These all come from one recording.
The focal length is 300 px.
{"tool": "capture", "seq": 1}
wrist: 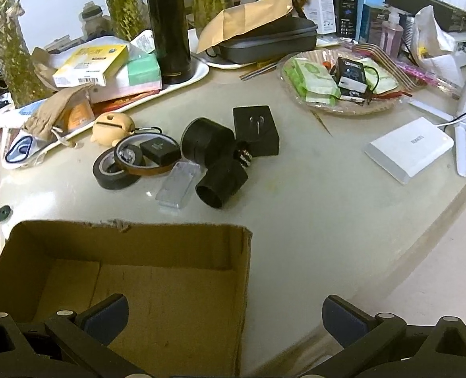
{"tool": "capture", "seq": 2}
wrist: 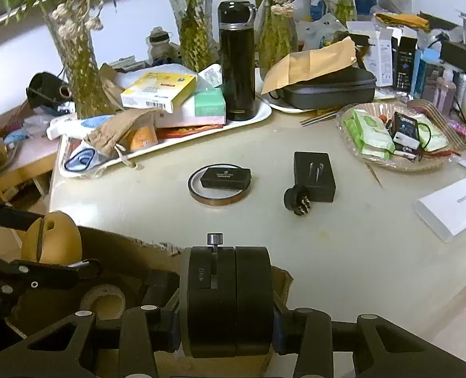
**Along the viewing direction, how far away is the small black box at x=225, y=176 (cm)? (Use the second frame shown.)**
The depth is 42.1 centimetres.

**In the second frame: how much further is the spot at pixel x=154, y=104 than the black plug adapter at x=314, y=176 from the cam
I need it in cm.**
Close to 10.0 centimetres.

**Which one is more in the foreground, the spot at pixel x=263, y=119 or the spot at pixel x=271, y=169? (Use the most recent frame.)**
The spot at pixel x=271, y=169, I think.

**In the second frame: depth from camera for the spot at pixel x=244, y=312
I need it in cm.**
Somewhere near 9.8 centimetres.

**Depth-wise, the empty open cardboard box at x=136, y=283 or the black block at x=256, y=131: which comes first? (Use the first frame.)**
The empty open cardboard box is the nearer one.

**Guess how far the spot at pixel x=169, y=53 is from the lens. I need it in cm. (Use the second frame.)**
It's about 92.4 centimetres away.

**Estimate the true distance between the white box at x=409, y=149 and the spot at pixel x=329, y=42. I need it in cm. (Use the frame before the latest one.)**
Around 42.7 centimetres, point to point.

